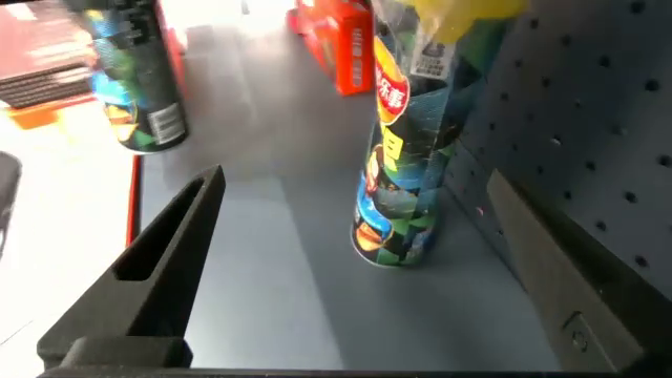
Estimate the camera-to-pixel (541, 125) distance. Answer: 0.219 m
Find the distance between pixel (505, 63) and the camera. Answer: 0.230 m
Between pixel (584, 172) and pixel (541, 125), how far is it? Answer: 0.039 m
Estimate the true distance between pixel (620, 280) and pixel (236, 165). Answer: 0.356 m
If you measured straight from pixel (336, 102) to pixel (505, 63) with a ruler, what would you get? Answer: 0.265 m
